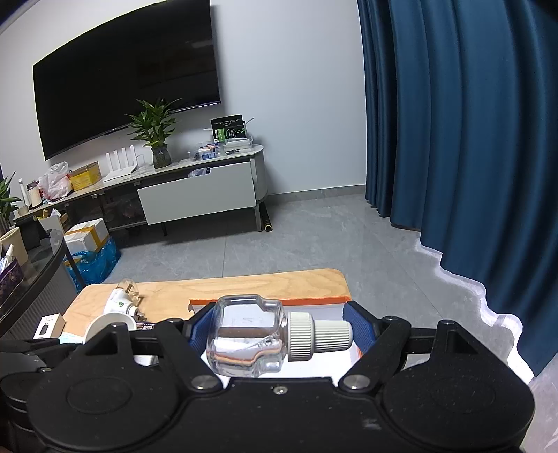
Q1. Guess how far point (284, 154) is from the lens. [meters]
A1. 1.58m.

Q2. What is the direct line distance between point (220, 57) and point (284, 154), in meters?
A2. 0.75m.

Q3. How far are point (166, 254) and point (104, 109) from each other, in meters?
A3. 1.03m.

